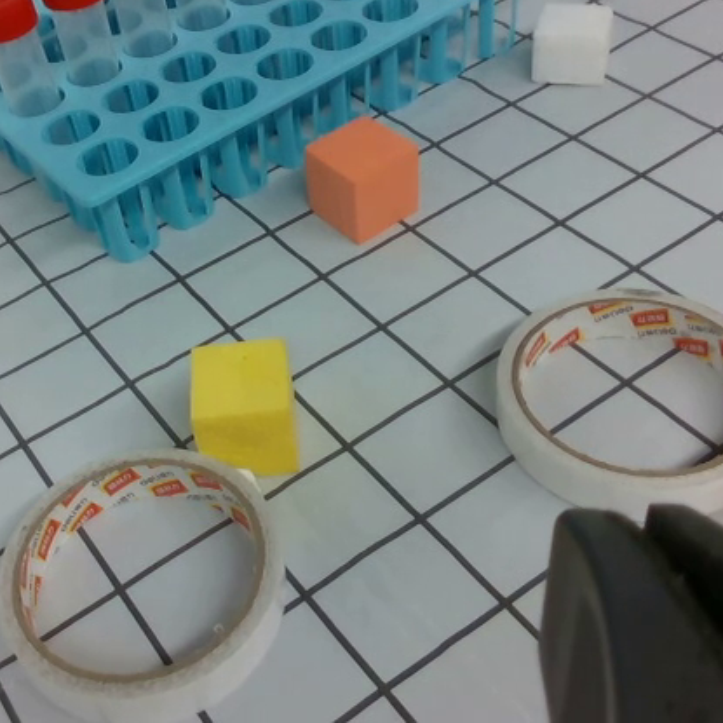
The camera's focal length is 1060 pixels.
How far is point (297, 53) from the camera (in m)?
0.499
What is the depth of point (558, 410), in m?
0.381
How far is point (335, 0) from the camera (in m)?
0.524
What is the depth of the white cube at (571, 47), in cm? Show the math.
Real span ≈ 3.9 cm
Endpoints: (569, 84), (574, 4)
Apparent span = sqrt((574 - 569)^2 + (84 - 4)^2) = 80 px
Distance = focal length * real span / apparent span = 1060 * 3.9 / 80 = 51.7 cm
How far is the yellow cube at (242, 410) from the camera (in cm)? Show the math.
Real span ≈ 4.4 cm
Endpoints: (236, 344), (248, 467)
Apparent span = sqrt((248 - 236)^2 + (467 - 344)^2) = 124 px
Distance = focal length * real span / apparent span = 1060 * 4.4 / 124 = 37.6 cm
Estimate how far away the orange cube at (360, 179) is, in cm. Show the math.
Real span ≈ 5.4 cm
Endpoints: (310, 205), (416, 152)
Apparent span = sqrt((416 - 310)^2 + (205 - 152)^2) = 119 px
Distance = focal length * real span / apparent span = 1060 * 5.4 / 119 = 48.1 cm
